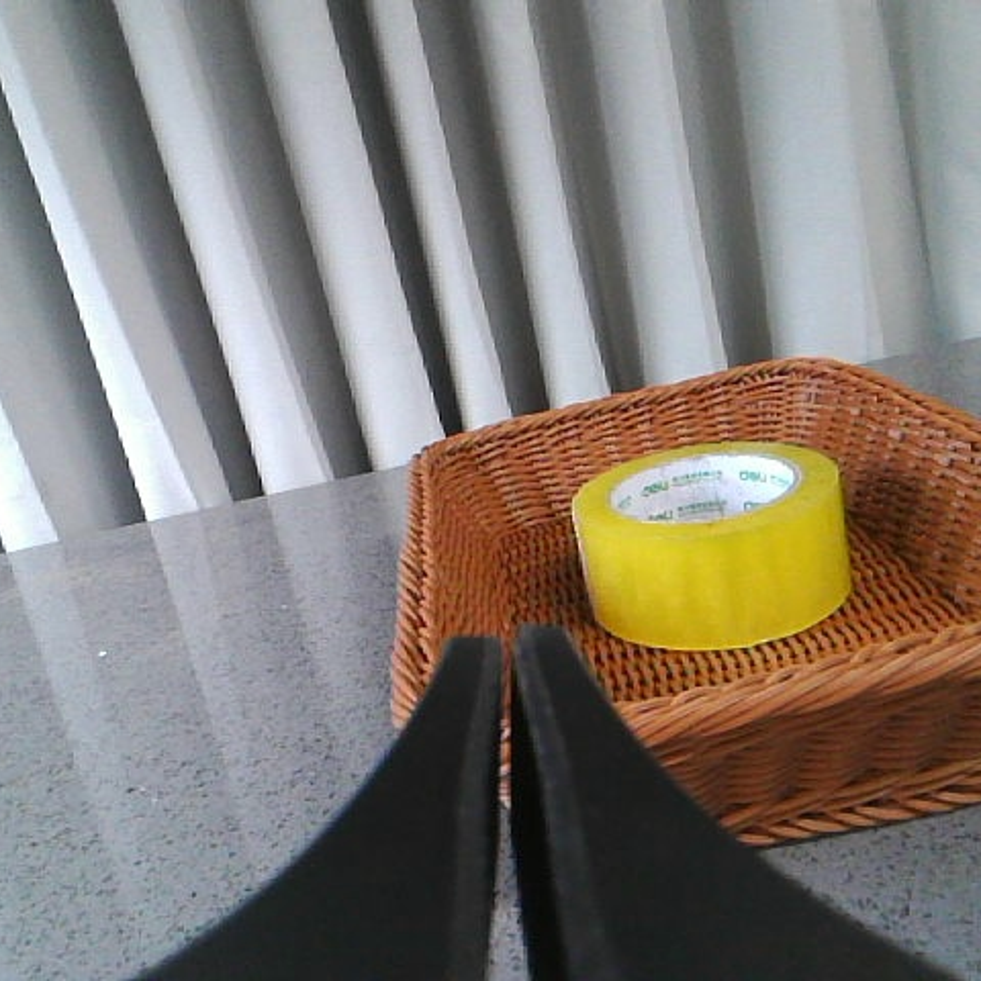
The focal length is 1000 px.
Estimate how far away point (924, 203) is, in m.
0.78
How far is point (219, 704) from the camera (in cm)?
45.9
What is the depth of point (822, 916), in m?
0.06
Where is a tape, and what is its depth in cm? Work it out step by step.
Pixel: (712, 542)
Opposite edges: (583, 560), (845, 532)
Size in the image = sqrt((845 - 583)**2 + (560 - 532)**2) = 263 px
Actual size ~ 10.6 cm
Distance from the camera = focal length * actual size / size in the image = 1000 * 10.6 / 263 = 40.3 cm
